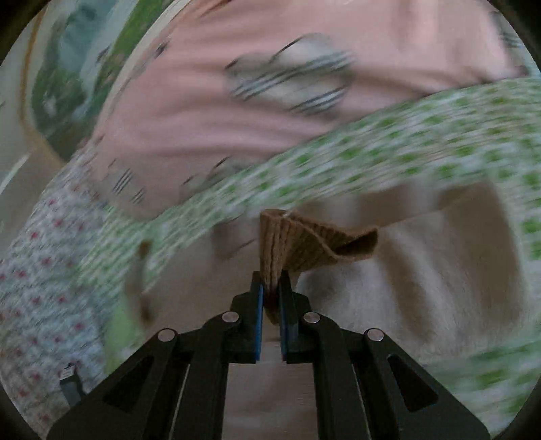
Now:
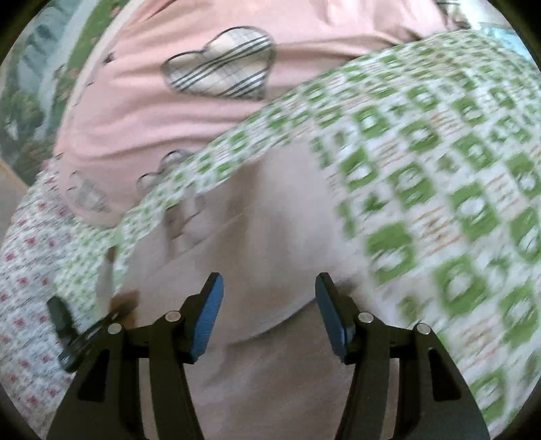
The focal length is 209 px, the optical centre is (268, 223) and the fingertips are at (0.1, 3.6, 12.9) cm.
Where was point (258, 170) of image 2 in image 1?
[326, 210]
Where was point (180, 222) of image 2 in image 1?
[230, 246]
